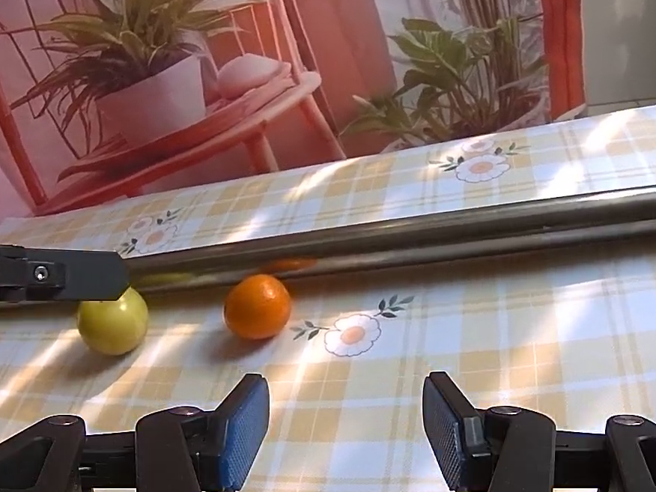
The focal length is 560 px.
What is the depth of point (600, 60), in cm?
122.4
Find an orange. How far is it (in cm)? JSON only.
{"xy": [256, 303], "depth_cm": 29.8}
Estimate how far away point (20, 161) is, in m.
0.629
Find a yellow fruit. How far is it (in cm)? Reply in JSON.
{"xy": [110, 326], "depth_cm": 32.0}
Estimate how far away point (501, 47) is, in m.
0.823
